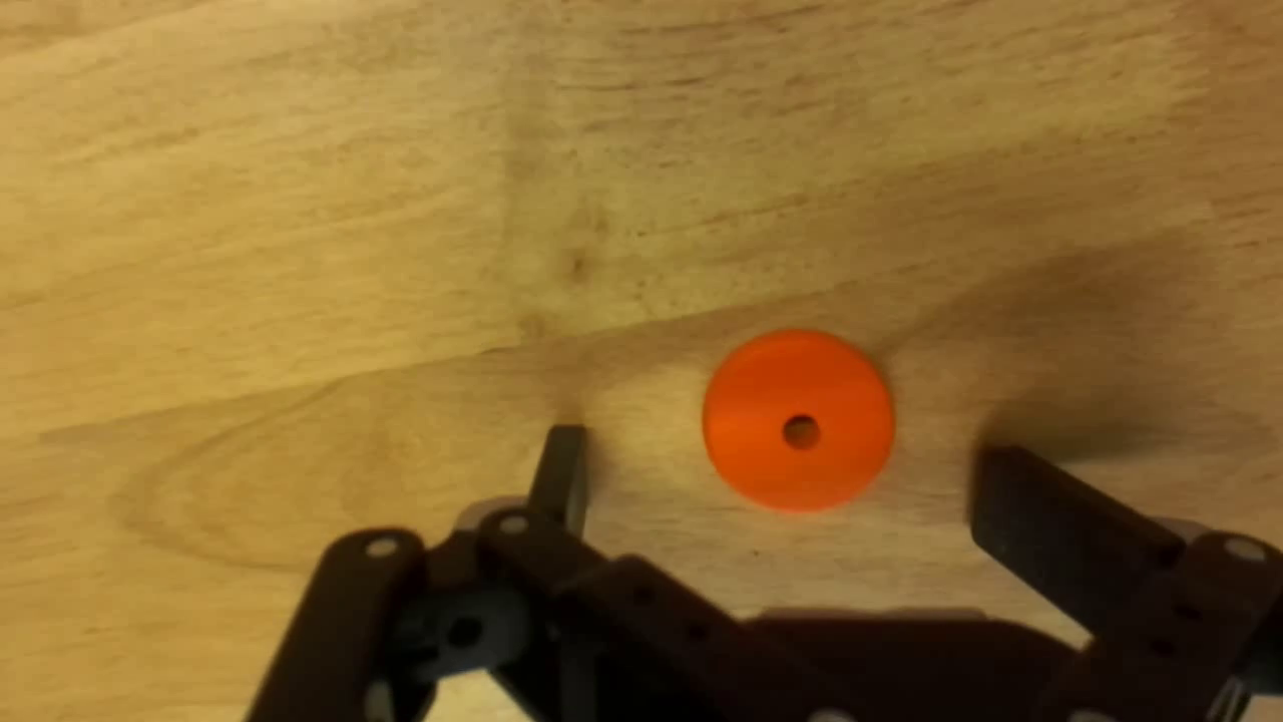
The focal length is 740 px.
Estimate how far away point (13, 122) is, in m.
0.150
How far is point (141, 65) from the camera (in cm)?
14.5
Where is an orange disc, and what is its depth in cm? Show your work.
Pixel: (767, 401)
Opposite edges: (702, 421), (895, 421)
Span in the image = 895 − 702 = 193 px
True span ≈ 3.6 cm
Distance from the camera = focal length × true span ÷ span in the image = 740 × 3.6 ÷ 193 = 13.8 cm
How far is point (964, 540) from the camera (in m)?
0.154
